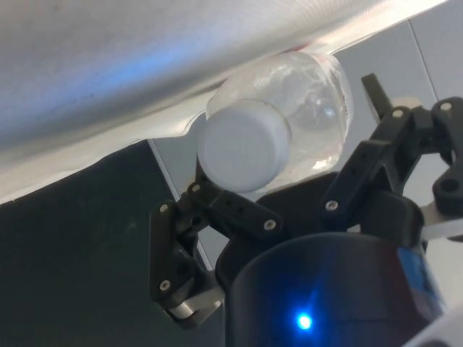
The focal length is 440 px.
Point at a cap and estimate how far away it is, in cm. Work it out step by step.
Location: (242, 148)
Edges: (212, 114), (275, 177)
Size in the image = sqrt((275 - 212)^2 + (177 - 114)^2) = 89 px
Physical size: about 3.0 cm
Depth = focal length * physical size / size in the image = 440 * 3.0 / 89 = 14.8 cm
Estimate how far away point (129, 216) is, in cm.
117.0
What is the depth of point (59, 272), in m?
0.936
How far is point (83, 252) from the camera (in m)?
1.002
